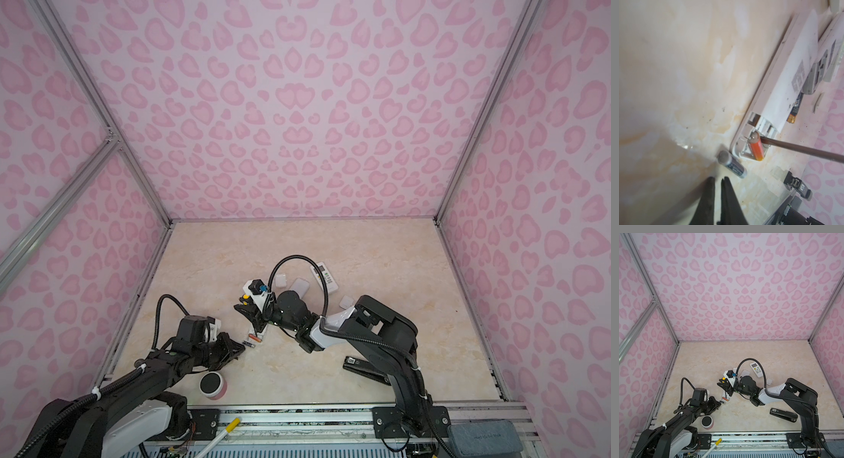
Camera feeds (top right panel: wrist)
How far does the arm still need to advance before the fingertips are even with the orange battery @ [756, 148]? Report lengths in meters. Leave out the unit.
0.015
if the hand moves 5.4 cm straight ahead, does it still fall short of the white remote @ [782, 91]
Nope.
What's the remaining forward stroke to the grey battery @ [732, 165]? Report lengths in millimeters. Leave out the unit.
7
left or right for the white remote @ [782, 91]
right
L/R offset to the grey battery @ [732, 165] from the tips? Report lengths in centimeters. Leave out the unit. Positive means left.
-1.2
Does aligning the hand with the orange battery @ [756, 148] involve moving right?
Yep.
